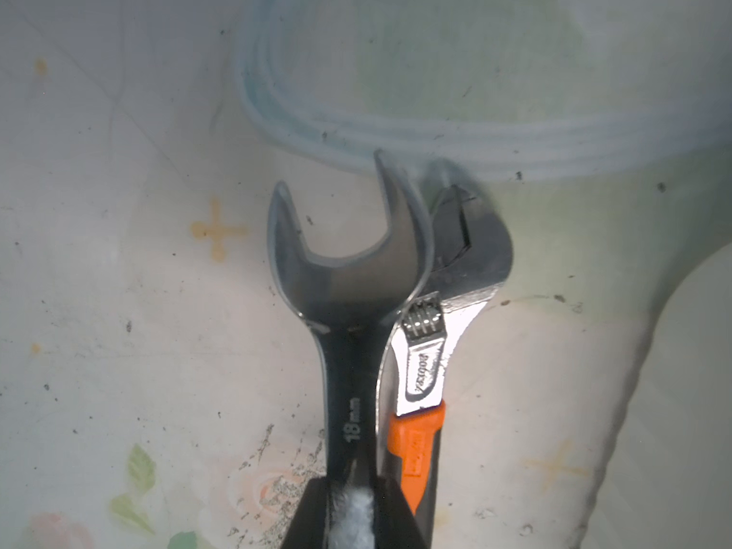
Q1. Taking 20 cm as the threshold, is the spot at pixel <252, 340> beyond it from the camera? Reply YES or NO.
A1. NO

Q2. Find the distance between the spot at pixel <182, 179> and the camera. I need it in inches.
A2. roughly 5.0 in

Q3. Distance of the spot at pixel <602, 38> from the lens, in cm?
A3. roughly 11.3 cm

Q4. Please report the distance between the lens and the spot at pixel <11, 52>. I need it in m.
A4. roughly 0.118 m

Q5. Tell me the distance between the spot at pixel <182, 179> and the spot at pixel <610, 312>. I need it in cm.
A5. roughly 17.9 cm

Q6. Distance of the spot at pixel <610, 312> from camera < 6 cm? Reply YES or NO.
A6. NO

